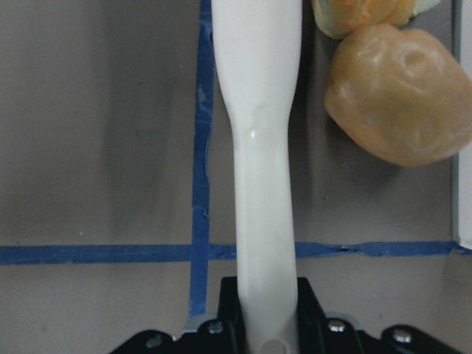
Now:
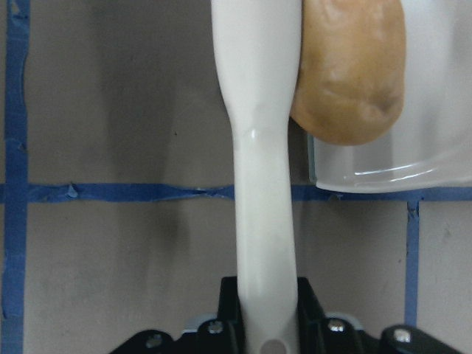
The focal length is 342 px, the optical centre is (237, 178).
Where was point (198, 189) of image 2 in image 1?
[343, 247]
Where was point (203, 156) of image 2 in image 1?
[347, 218]
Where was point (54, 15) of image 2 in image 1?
hidden
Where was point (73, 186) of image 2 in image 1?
hidden
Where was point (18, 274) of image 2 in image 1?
hidden
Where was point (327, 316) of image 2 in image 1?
on the gripper
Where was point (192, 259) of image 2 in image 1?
[335, 308]
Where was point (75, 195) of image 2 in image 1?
hidden
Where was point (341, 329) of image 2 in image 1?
on the gripper
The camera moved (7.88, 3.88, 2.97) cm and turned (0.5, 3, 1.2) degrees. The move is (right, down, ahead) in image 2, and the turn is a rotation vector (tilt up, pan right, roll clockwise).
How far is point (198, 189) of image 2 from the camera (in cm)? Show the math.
Match in image 1: (343, 247)
Lens distortion: small
With the camera's turn undone = (343, 247) rotated by (-0.5, -3, -1.2) degrees = (325, 247)
Shift in x = 325 - 198 = 127 px
Pixels from centre = 325 - 237 = 88 px
Depth = (focal length * move right - pixels from centre * move ahead) / shift = (342 * 7.88 - 88 * 2.97) / 127 = (2694.96 - 261.36) / 127 = 2433.6 / 127 = 19.2 cm
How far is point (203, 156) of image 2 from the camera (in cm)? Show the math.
Match in image 1: (347, 218)
Lens distortion: small
With the camera's turn undone = (347, 218) rotated by (-0.5, -3, -1.2) degrees = (328, 218)
Shift in x = 328 - 203 = 125 px
Pixels from centre = 328 - 237 = 91 px
Depth = (focal length * move right - pixels from centre * move ahead) / shift = (342 * 7.88 - 91 * 2.97) / 125 = (2694.96 - 270.27) / 125 = 2424.69 / 125 = 19.4 cm
